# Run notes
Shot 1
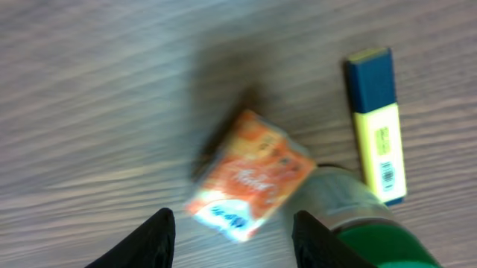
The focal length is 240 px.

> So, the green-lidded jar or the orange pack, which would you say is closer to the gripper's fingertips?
orange pack
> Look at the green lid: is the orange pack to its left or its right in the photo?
left
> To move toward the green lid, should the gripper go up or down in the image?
down
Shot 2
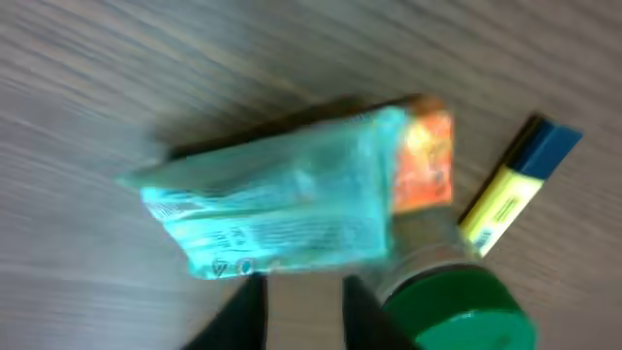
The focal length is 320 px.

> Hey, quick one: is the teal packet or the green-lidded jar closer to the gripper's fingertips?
teal packet
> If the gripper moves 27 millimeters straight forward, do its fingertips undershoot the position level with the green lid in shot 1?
no
